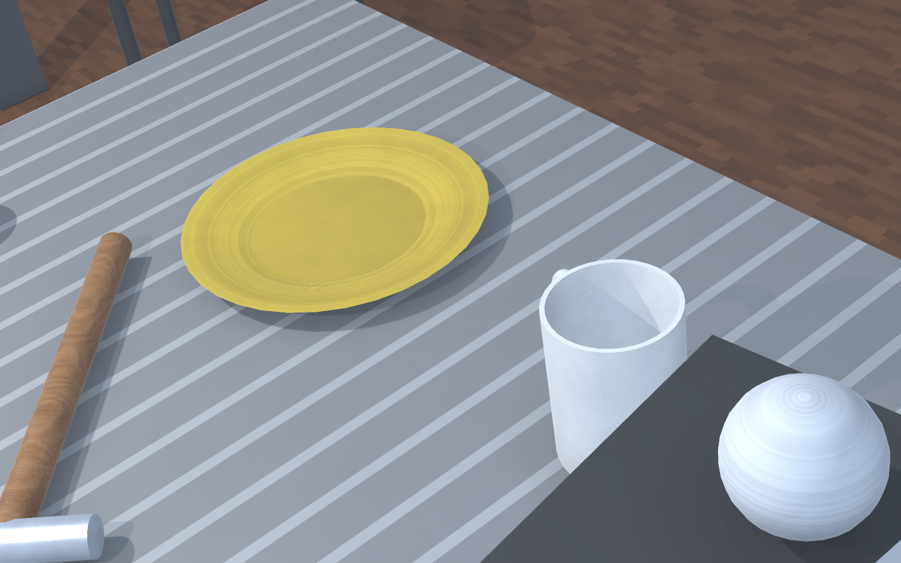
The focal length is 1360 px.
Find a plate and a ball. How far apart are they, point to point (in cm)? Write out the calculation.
Plate: pixel (334, 219), depth ≈ 103.3 cm
Ball: pixel (804, 457), depth ≈ 43.6 cm
Gap in the image plane ≈ 22.7 cm
Depth gap = 103.3 - 43.6 = 59.7 cm
Straight-line distance = √(gap in the image plane² + depth gap²) = √(22.7² + 59.7²) = 63.9 cm
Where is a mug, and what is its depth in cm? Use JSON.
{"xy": [607, 321], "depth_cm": 80.7}
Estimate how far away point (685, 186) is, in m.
1.012
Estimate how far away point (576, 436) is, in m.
0.774
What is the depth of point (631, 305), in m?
0.797
